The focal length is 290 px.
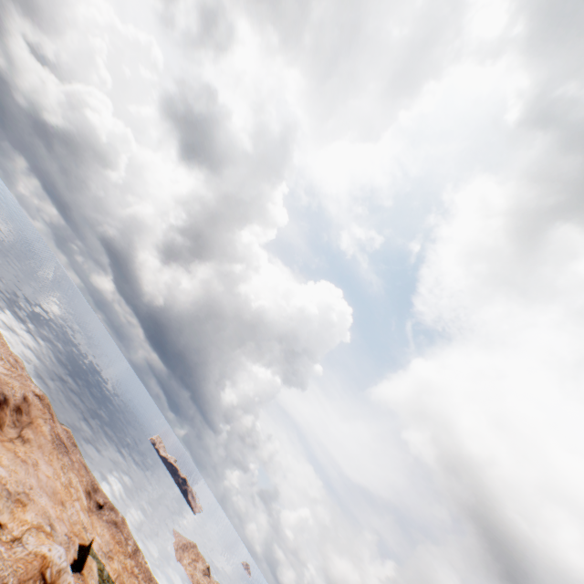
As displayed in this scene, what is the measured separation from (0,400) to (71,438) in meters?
17.4

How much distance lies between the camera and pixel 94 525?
3447cm

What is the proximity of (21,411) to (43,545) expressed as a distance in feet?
38.1

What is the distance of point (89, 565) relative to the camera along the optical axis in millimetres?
28641

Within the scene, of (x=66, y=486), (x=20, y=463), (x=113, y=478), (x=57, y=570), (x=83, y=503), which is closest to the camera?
(x=57, y=570)

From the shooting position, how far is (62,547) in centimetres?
2092

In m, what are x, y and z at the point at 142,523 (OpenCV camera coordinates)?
(-38.54, 59.76, 75.44)

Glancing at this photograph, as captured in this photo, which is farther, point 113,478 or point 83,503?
point 113,478

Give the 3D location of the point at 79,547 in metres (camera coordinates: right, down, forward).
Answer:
(-18.94, 22.85, 26.06)

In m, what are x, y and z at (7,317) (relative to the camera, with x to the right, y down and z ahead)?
(-71.18, 6.28, 73.12)

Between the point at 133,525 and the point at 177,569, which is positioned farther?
the point at 177,569

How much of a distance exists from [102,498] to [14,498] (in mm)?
23527

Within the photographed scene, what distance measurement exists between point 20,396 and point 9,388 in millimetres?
2069

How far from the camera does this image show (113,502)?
66.2m

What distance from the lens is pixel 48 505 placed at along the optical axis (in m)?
23.9

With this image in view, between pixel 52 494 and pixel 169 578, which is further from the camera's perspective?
pixel 169 578

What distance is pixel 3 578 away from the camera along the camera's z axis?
15953 millimetres

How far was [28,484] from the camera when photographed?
2281 centimetres

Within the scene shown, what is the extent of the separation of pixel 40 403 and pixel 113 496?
183 feet

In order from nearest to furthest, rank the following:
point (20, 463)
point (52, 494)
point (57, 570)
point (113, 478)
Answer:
point (57, 570) < point (20, 463) < point (52, 494) < point (113, 478)

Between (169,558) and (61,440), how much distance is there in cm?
7227

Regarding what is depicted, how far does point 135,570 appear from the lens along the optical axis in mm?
38094
